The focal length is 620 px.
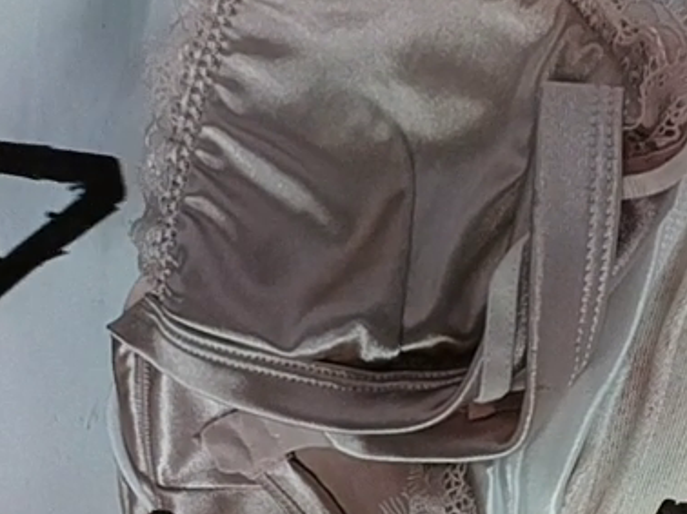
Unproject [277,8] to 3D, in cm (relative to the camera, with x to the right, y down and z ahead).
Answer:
(-1.9, -6.6, 15.6)

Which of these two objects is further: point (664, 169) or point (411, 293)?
point (411, 293)

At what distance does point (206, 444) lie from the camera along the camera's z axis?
18.8 centimetres

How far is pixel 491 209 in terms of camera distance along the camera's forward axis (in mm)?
138

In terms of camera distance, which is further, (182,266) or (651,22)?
(182,266)

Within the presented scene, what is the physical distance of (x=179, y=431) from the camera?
18.9 centimetres

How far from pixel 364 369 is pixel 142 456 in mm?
100

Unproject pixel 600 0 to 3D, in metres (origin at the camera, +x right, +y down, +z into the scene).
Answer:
(0.052, -0.053, 0.114)

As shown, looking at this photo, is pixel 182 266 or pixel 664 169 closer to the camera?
pixel 664 169

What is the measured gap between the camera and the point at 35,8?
35.2cm

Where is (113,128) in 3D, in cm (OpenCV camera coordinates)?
(-11.4, -6.2, 29.0)

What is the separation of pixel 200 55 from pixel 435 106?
6.7 cm

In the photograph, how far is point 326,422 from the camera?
0.146 metres

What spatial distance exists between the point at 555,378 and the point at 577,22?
7.7 centimetres

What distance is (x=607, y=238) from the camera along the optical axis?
112 mm

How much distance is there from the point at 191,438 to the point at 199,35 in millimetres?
121

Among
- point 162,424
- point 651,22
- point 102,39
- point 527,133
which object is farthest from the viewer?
point 102,39

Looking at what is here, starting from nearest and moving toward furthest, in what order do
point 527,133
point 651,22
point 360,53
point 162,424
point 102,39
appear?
point 651,22 < point 527,133 < point 360,53 < point 162,424 < point 102,39

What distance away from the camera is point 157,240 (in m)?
0.170

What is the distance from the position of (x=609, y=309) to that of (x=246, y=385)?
0.088 m

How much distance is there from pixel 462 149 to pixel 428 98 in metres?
0.017

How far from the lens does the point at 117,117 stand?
289 millimetres

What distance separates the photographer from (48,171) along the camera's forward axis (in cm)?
19.4
